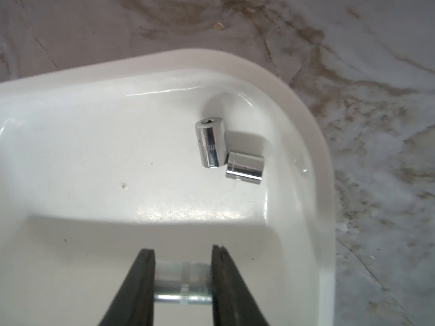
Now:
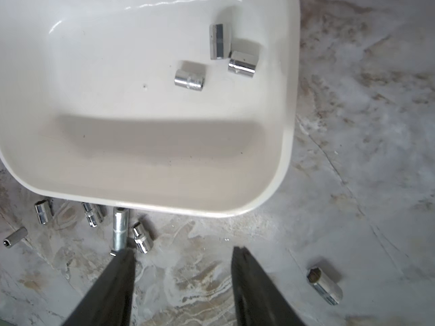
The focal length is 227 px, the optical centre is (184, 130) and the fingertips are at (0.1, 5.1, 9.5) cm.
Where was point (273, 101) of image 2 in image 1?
[291, 214]
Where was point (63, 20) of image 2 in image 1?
[12, 118]
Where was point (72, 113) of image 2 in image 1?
[45, 214]
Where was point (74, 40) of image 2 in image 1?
[32, 136]
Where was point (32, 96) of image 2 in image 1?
out of view
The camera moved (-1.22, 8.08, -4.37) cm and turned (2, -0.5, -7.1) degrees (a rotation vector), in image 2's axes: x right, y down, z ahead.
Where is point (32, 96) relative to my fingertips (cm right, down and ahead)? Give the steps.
In image 1: out of view, so can't triangulate
Estimated depth: about 23.1 cm
Right of the camera: about -15.4 cm
Down from the camera: about -3.3 cm
From the fingertips = (right, down, depth) - fingertips = (-15.4, -3.3, 23.1) - (0.1, 5.1, 9.5) = (-15.5, -8.4, 13.6) cm
Between the fingers? no
